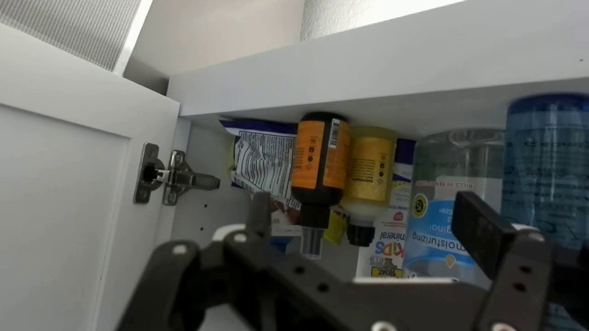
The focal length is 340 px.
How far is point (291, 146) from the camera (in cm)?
35.2
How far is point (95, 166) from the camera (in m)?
0.314
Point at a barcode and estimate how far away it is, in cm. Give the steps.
Pixel: (334, 132)
Edge pixels: (332, 147), (335, 119)
Apparent size = sqrt((335 - 332)^2 + (147 - 119)^2) = 28 px
Actual size: about 2.4 cm
Distance = focal length * actual size / apparent size = 340 * 2.4 / 28 = 29.1 cm
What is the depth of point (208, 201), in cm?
45.7
